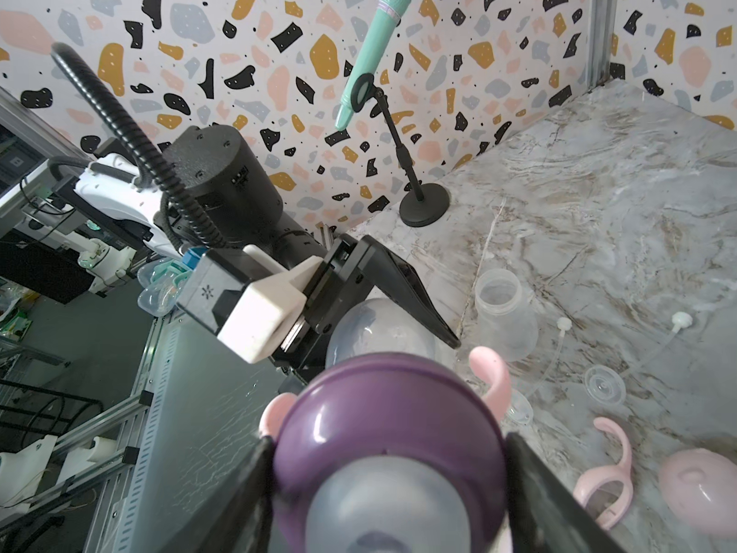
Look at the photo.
**Question:** What's the 3D distance the spot at (28, 452) to the spot at (313, 181)? [inches]
**Answer:** 34.2in

**Question:** Give the depth of the spot at (584, 323) relative to the camera. [inches]
**Answer:** 16.3in

**Question:** Estimate the extra distance from the camera to the spot at (681, 440) compared with the spot at (249, 205). [inches]
**Answer:** 3.6in

**Question:** What's the depth to the spot at (313, 181)? [inches]
**Answer:** 29.3in

**Question:** The spot at (185, 29) vs the spot at (28, 452): is the first one farther from the camera? Return a boolean.
**Answer:** false

